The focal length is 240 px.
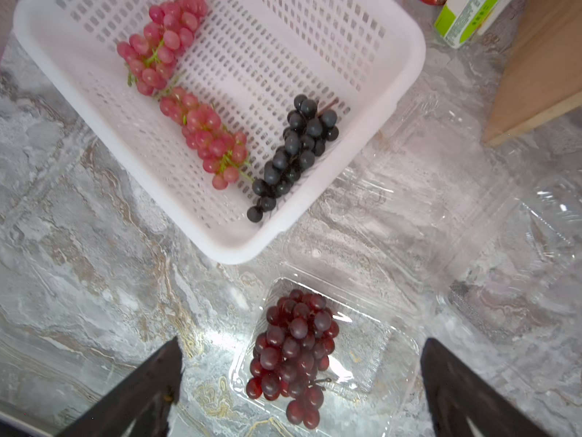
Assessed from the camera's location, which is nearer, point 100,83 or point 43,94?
point 100,83

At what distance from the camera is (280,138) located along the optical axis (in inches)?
12.71

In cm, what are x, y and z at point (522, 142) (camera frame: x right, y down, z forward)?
(28.2, -8.6, 29.0)

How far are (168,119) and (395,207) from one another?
12.43 inches

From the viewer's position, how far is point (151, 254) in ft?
1.110

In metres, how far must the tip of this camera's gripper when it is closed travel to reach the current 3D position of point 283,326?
0.183

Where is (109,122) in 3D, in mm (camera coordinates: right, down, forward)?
(-175, -87, 240)

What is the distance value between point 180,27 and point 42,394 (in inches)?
19.32

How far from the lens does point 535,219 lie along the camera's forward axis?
0.284 metres

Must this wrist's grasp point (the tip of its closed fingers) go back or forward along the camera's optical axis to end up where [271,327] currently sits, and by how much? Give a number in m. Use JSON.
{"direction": "forward", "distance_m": 0.152}

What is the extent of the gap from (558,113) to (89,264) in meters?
0.549

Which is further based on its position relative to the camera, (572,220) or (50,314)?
(50,314)

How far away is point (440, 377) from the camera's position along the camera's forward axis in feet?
0.279

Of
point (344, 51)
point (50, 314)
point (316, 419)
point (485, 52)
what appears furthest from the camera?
point (50, 314)

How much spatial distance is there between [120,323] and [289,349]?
0.249 meters

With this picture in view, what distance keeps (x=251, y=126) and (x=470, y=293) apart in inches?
13.15

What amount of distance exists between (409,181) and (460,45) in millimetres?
169

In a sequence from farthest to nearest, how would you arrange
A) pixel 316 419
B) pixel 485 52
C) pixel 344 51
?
pixel 485 52, pixel 344 51, pixel 316 419

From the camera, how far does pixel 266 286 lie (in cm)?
31.9

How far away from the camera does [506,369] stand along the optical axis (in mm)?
281

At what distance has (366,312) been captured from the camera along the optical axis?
0.302m

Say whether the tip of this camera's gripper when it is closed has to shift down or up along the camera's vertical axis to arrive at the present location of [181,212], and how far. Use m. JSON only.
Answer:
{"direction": "up", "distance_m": 0.054}

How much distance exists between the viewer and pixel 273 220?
0.212 meters

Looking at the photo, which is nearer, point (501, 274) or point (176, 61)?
point (501, 274)

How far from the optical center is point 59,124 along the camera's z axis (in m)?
0.365

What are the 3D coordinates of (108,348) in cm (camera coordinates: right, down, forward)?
(-24.5, 16.3, 33.9)

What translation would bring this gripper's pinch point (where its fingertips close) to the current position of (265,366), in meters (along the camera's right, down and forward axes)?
(-0.027, 0.081, 0.140)
